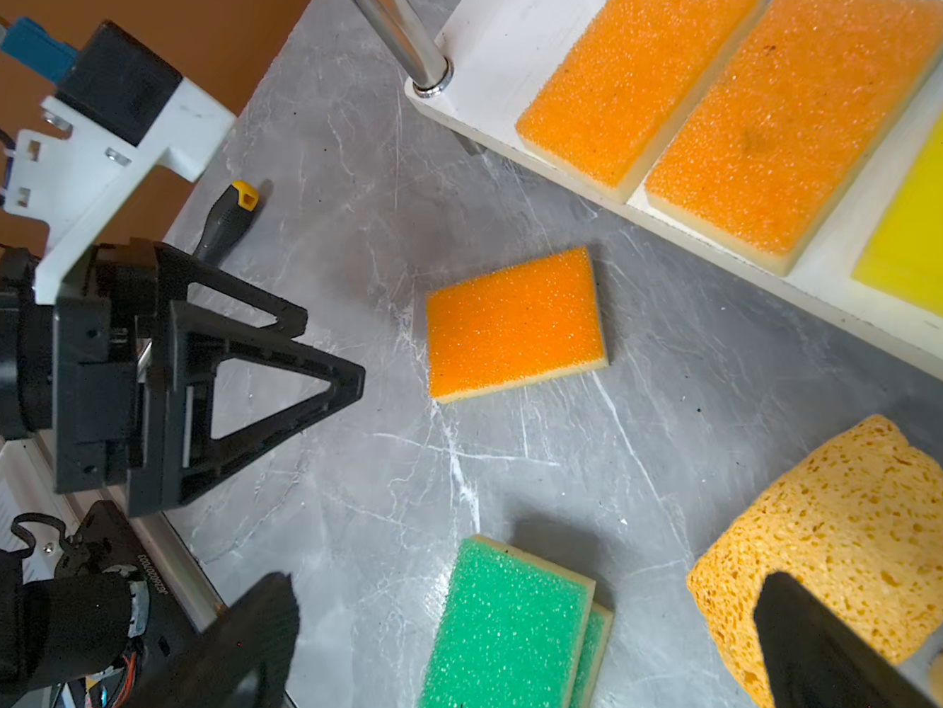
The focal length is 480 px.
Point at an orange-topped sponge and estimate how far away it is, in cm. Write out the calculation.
Pixel: (828, 68)
Opposite edges: (734, 56), (869, 151)
Apparent size = √((869 - 734)² + (151 - 56)²) = 165 px
True size ≈ 6.9 cm
Depth = focal length × true size / apparent size = 480 × 6.9 / 165 = 20.1 cm
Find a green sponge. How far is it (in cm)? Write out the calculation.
Pixel: (517, 605)
Opposite edges: (434, 647), (573, 682)
Apparent size = √((573 - 434)² + (682 - 647)²) = 143 px
True size ≈ 6.9 cm
Depth = focal length × true size / apparent size = 480 × 6.9 / 143 = 23.2 cm
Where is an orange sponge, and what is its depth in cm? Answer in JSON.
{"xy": [607, 112], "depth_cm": 23.2}
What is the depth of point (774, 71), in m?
0.204
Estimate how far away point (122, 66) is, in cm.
16.4
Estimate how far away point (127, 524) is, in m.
0.399
